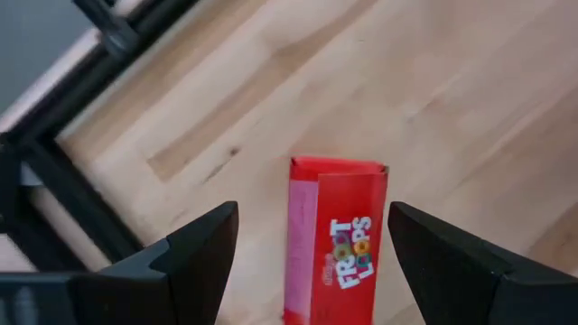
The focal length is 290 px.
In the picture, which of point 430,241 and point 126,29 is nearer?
point 430,241

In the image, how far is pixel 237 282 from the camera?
247 mm

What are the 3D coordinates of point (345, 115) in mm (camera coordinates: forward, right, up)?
(232, 43, 39)

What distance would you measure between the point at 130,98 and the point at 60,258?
0.469 feet

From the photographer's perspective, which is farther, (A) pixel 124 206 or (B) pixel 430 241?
(A) pixel 124 206

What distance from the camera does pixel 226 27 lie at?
0.233m

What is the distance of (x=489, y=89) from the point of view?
8.79 inches

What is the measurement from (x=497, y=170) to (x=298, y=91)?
0.550ft

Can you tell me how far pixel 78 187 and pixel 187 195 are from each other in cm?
8.8

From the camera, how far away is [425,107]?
22.7 cm

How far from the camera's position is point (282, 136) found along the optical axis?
23.6 cm

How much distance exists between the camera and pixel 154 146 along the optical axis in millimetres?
244

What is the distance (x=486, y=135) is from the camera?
226 millimetres

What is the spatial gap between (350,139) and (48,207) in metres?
0.257

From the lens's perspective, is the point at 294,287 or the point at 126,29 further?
the point at 126,29

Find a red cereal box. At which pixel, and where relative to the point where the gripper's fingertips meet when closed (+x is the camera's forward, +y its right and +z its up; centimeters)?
(334, 238), offset (-0.2, 0.6, -0.8)

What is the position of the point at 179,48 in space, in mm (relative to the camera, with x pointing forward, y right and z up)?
(236, -91, 95)

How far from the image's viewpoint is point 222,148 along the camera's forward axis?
24.0cm
